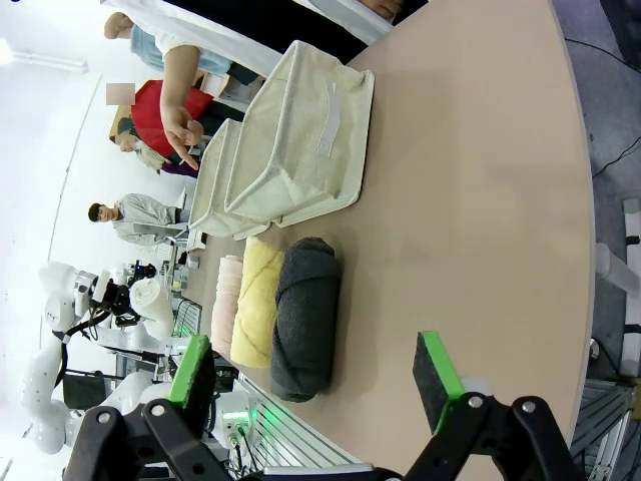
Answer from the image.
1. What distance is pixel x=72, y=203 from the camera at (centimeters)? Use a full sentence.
Along the camera's viewing axis, pixel x=72, y=203 is 466.6 centimeters out.
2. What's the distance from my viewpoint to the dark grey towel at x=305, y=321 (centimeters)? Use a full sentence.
The dark grey towel at x=305, y=321 lies at roughly 44.7 centimeters from the camera.
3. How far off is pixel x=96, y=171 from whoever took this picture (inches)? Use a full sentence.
Measured from the camera, pixel x=96, y=171 is 194.7 inches away.
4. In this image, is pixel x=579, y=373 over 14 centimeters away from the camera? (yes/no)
yes
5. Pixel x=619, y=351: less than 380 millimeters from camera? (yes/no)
no
